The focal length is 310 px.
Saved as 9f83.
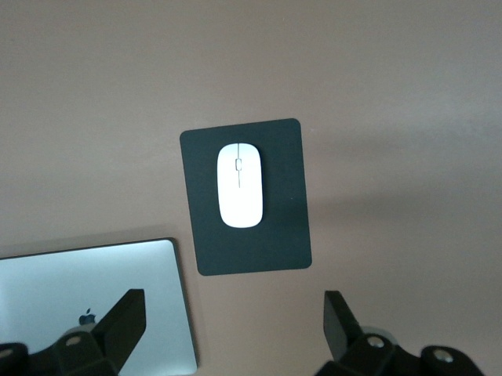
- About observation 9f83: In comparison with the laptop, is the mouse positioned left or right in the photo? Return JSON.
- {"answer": "right"}
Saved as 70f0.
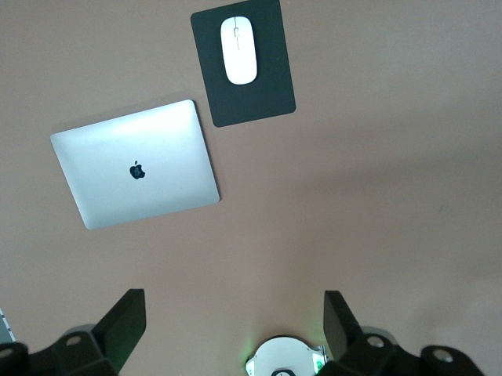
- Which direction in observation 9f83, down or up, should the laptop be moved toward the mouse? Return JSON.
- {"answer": "up"}
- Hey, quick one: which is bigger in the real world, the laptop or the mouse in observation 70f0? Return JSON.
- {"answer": "laptop"}
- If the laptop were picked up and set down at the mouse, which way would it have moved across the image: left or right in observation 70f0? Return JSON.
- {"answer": "right"}
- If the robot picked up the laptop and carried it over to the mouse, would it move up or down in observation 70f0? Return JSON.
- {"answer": "up"}
